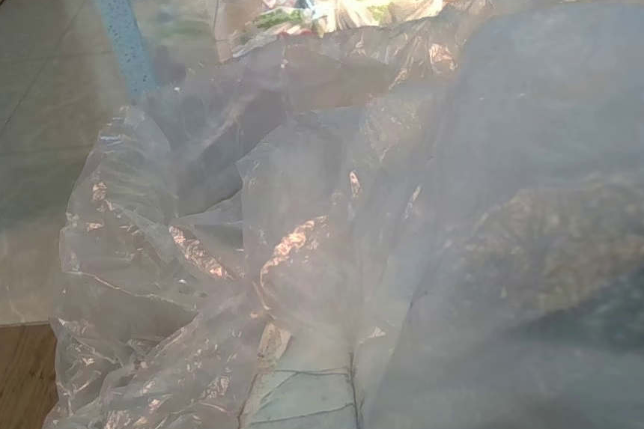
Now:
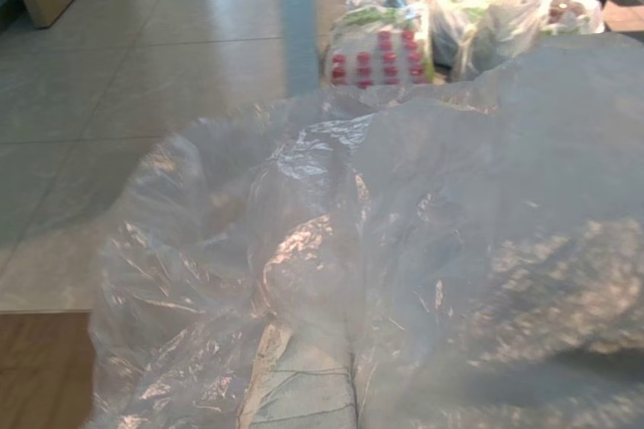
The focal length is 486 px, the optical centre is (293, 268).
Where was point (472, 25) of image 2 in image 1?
[376, 22]
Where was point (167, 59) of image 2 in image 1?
[83, 69]
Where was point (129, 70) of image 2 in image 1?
[45, 81]
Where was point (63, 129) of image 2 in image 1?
out of view
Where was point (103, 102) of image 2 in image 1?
[16, 116]
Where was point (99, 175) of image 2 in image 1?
[6, 190]
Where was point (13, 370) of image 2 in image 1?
out of view
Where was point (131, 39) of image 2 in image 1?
[49, 50]
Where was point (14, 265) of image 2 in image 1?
out of view
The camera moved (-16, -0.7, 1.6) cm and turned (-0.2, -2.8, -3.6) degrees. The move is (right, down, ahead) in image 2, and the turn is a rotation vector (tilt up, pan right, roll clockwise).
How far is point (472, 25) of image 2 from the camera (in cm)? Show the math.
Match in image 1: (376, 22)
Lens distortion: small
Corrected for the turn = (376, 22) rotated by (0.2, 2.8, 3.6) degrees = (416, 24)
Parallax in x = 416 - 472 = -56 px
Pixels from centre = 416 - 293 = 123 px
Depth = (focal length * move right - pixels from centre * move ahead) / parallax = (486 * (-16) - 123 * 1.6) / (-56) = (-7776 - 196.8) / (-56) = -7972.8 / (-56) = 142.4 cm
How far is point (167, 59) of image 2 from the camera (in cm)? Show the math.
Match in image 1: (83, 69)
Lens distortion: small
Corrected for the turn = (83, 69) rotated by (0.2, 2.8, 3.6) degrees = (123, 59)
Parallax in x = 123 - 167 = -44 px
Pixels from centre = 123 - 293 = -170 px
Depth = (focal length * move right - pixels from centre * move ahead) / parallax = (486 * (-16) - (-170) * 1.6) / (-44) = (-7776 - (-272)) / (-44) = -7504 / (-44) = 170.5 cm
